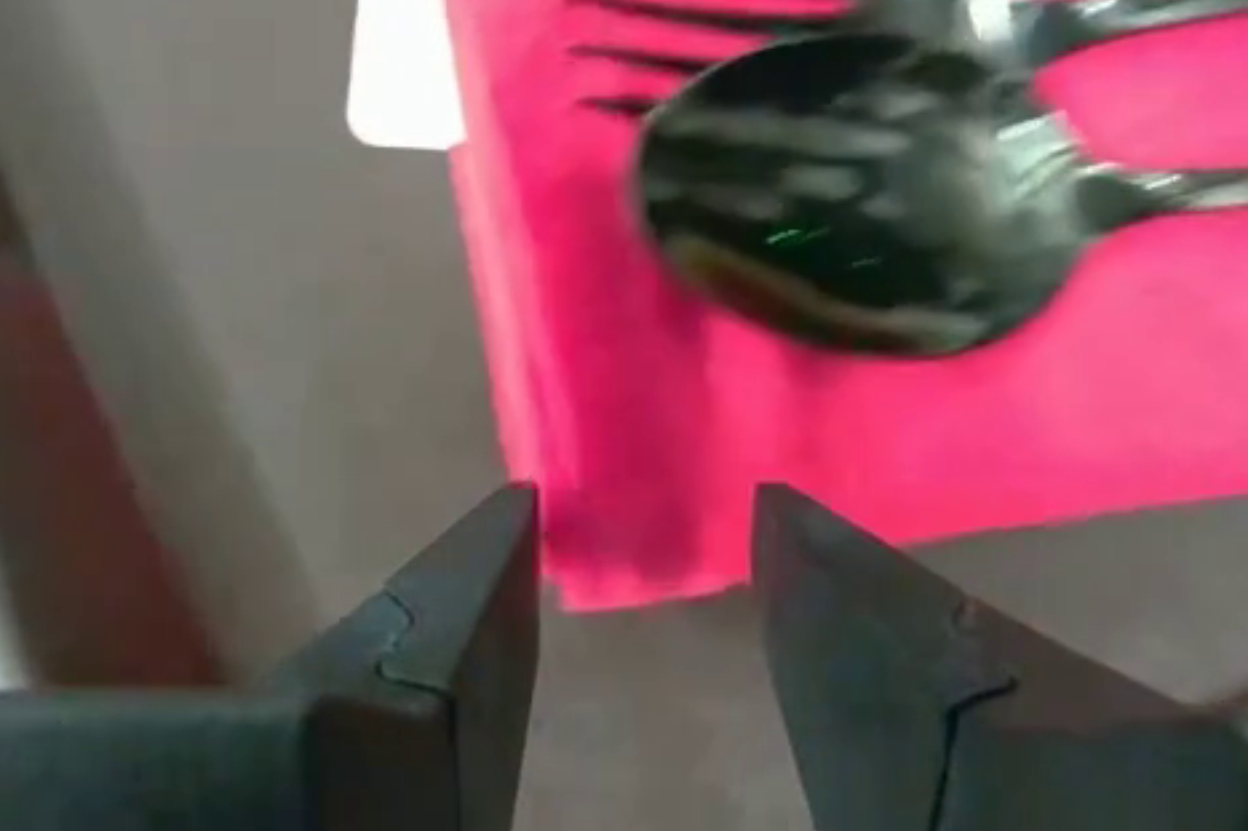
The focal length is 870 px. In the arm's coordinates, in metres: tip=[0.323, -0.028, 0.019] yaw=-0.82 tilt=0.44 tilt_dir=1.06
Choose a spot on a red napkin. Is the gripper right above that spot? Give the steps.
Red napkin: at (1219, 370)
Going straight down, the gripper lands at: (666, 517)
Offset right in the image ~ 0.078 m
Offset up in the image ~ 0.020 m
Image right, in the arm's axes = (cos(yaw), sin(yaw)) = (cos(-0.82), sin(-0.82)) = (0.682, -0.731)
Image up, in the arm's axes = (-sin(yaw), cos(yaw)) = (0.731, 0.682)
Move = offset right * image right + offset up * image up = 0.078 * (0.682, -0.731) + 0.020 * (0.731, 0.682) = (0.068, -0.043) m
Target = tip + move = (0.323, -0.028) + (0.068, -0.043) = (0.391, -0.071) m
Length of the move = sqrt(0.068**2 + (-0.043)**2) = 0.080 m
Lined up (within 0.02 m)? 0.080 >= 0.02, so no
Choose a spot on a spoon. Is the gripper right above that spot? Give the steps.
Spoon: at (880, 201)
Going straight down, the gripper lands at: (666, 517)
Offset right in the image ~ 0.031 m
Offset up in the image ~ 0.044 m
Image right, in the arm's axes = (cos(yaw), sin(yaw)) = (cos(-0.82), sin(-0.82)) = (0.682, -0.731)
Image up, in the arm's axes = (-sin(yaw), cos(yaw)) = (0.731, 0.682)
Move = offset right * image right + offset up * image up = 0.031 * (0.682, -0.731) + 0.044 * (0.731, 0.682) = (0.053, 0.007) m
Target = tip + move = (0.323, -0.028) + (0.053, 0.007) = (0.376, -0.021) m
Length of the move = sqrt(0.053**2 + 0.007**2) = 0.053 m
Lined up (within 0.02 m)? 0.053 >= 0.02, so no
